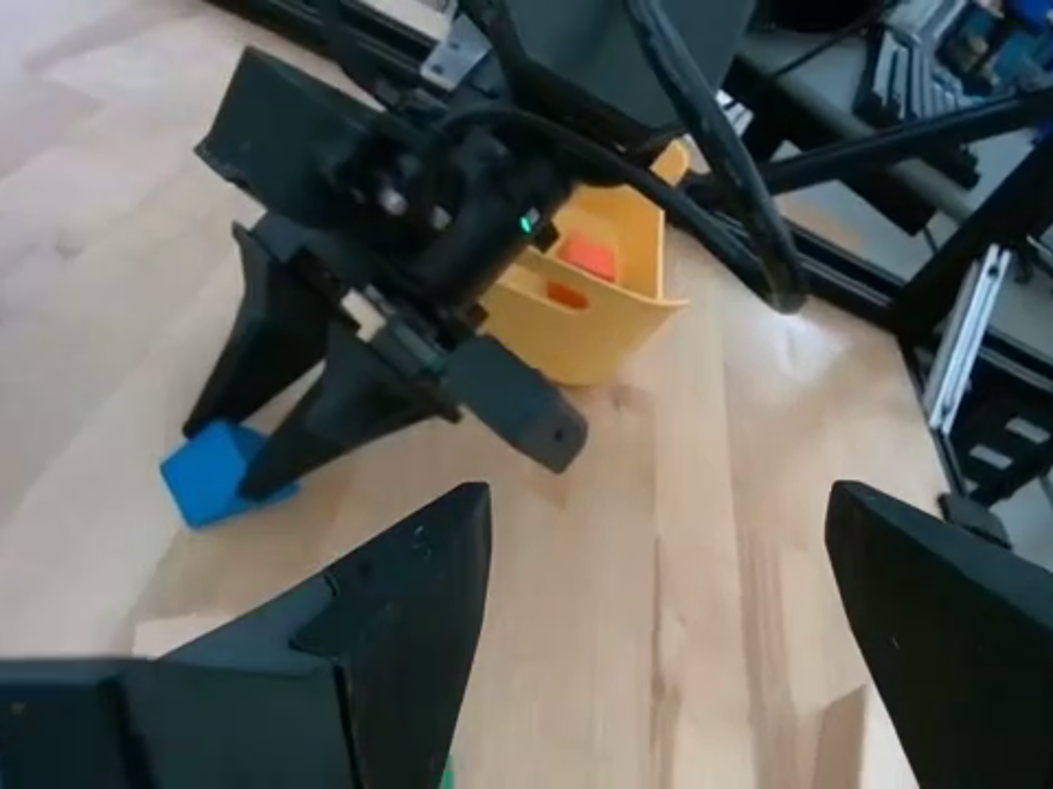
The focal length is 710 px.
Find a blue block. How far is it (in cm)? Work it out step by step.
Position in the image: (202, 470)
Edges: (205, 430), (245, 511)
Size in the image = sqrt((245 - 205)**2 + (511 - 430)**2) = 90 px
Real size ~ 3.2 cm
Distance = focal length * real size / size in the image = 710 * 3.2 / 90 = 25.2 cm
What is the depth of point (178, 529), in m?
0.241
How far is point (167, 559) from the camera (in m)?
0.233
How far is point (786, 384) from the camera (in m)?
0.479
